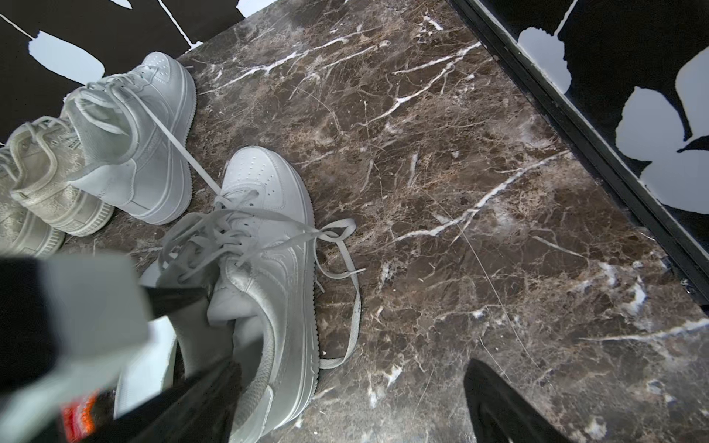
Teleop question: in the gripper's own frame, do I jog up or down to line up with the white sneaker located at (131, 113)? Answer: up
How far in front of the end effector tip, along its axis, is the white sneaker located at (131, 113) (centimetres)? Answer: 25.8 centimetres
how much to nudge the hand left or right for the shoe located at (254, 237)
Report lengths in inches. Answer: 3.4 inches left
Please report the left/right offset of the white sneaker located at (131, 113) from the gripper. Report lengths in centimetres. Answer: 26.5 centimetres left
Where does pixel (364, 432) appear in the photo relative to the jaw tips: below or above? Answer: below
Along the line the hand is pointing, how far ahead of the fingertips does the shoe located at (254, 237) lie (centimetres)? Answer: 13.2 centimetres
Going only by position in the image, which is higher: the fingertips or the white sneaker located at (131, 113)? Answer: the white sneaker located at (131, 113)
